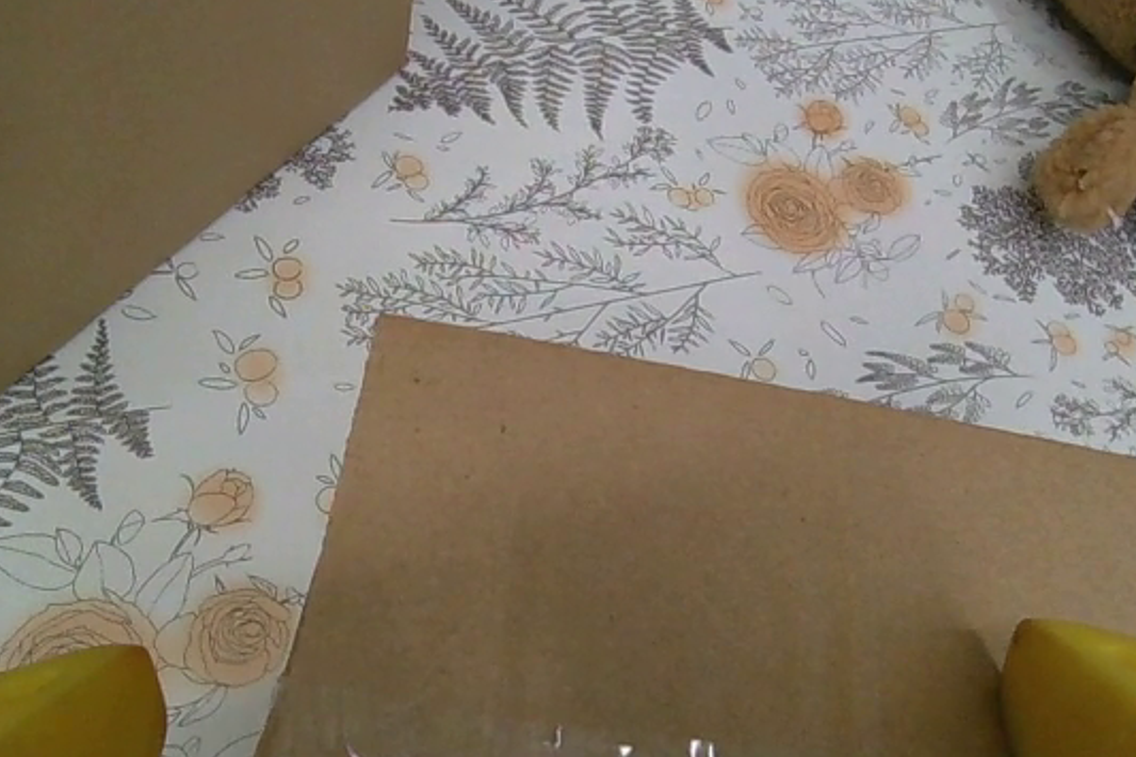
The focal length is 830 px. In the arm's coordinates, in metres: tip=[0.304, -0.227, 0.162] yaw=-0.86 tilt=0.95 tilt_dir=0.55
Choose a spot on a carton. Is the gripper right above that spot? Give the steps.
Carton: pixel (111, 41)
Spot straight below the gripper: (456, 754)
Error right in the picture ≈ -0.096 m
Error up in the picture ≈ 0.147 m
Picture right, in the arm's axes = (cos(yaw), sin(yaw)) = (cos(-0.86), sin(-0.86)) = (0.652, -0.758)
Picture up, in the arm's axes = (-sin(yaw), cos(yaw)) = (0.758, 0.652)
Move = error right * picture right + error up * picture up = -0.096 * (0.652, -0.758) + 0.147 * (0.758, 0.652) = (0.049, 0.169) m
Target = tip + move = (0.304, -0.227) + (0.049, 0.169) = (0.353, -0.058) m
Length of the move = sqrt(0.049^2 + 0.169^2) = 0.176 m
Lined up (within 0.02 m)? 0.176 >= 0.02, so no
